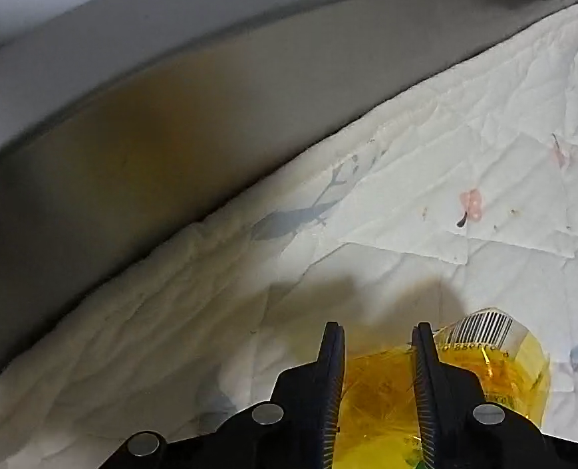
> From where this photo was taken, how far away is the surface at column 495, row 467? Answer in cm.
Depth: 6 cm.
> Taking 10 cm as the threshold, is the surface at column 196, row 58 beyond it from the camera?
no
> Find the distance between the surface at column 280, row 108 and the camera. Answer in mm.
The camera is 98 mm from the surface at column 280, row 108.
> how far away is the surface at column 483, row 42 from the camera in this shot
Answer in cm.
Estimated at 15 cm.
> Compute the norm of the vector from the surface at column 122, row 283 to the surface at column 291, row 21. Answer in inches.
Straight line: 3 in.
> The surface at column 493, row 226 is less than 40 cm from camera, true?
yes
